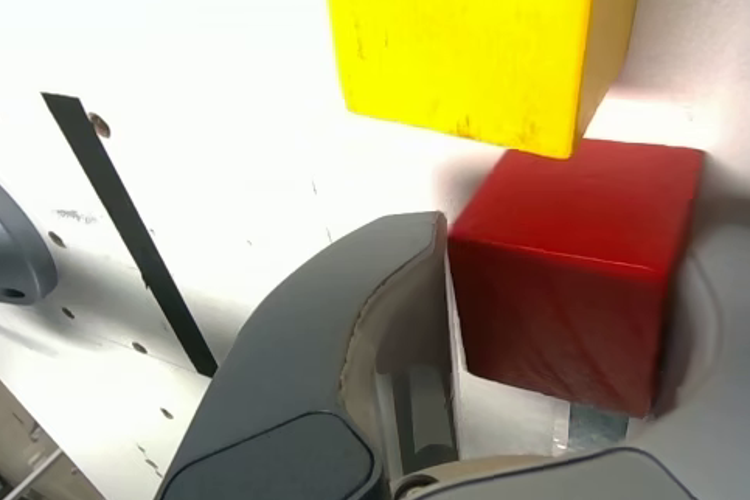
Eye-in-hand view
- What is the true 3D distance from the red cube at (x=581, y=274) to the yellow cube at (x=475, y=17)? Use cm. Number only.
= 4.3
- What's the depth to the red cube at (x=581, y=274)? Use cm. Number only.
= 10.0
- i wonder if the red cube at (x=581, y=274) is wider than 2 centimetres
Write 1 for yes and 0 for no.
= 1
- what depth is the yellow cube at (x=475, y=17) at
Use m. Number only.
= 0.082
